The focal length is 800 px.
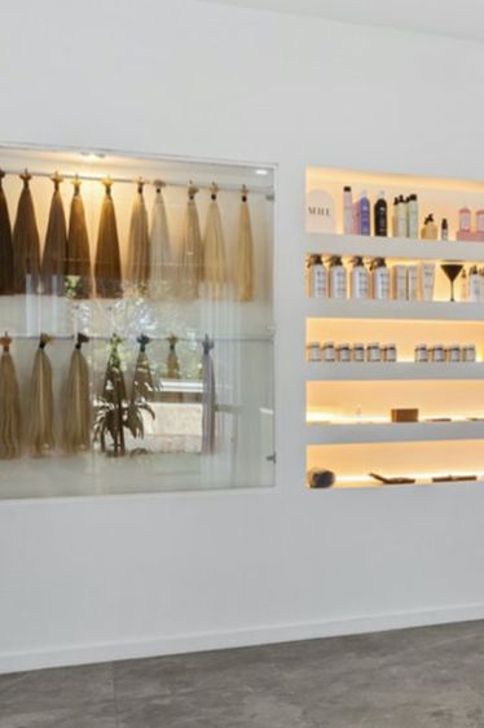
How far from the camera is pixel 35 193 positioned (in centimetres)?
370

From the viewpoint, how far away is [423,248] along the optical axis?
13.8 feet

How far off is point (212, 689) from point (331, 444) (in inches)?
53.7

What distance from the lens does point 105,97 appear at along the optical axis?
12.1 feet

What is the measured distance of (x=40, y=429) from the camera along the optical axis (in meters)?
3.65

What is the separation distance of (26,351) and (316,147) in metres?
1.72

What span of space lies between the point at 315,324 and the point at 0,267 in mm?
1554

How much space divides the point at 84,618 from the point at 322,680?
1.10 m

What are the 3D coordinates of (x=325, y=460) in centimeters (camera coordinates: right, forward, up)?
(44, 419, -51)

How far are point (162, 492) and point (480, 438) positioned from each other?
5.76ft

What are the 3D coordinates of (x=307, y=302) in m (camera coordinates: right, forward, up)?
(0.33, 3.99, 0.30)

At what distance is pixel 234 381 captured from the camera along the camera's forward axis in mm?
3942

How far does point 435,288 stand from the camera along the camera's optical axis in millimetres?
4387

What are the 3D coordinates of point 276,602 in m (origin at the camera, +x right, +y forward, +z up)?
(0.17, 3.86, -1.16)

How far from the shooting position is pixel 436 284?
4391 millimetres

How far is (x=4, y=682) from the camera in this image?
3.39m

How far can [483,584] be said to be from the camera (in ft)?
13.8

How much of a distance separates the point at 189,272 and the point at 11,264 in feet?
2.69

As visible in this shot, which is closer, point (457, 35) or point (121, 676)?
point (121, 676)
